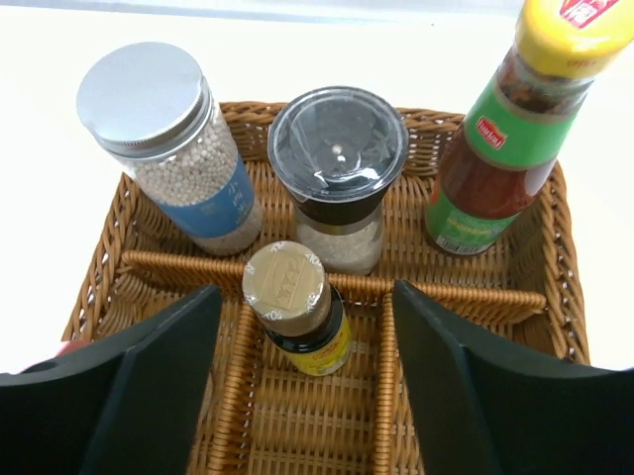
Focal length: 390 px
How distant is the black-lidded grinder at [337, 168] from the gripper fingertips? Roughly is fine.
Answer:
5 centimeters
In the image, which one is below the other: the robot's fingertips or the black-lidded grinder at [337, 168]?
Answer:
the robot's fingertips
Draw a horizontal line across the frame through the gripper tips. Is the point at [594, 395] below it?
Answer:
yes
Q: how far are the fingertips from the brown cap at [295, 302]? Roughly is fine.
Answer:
2 centimeters
